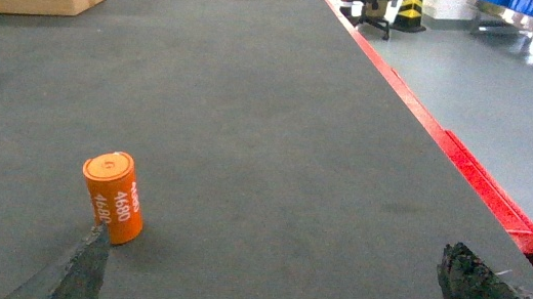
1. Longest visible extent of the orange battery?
86mm
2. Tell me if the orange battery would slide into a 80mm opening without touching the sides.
yes
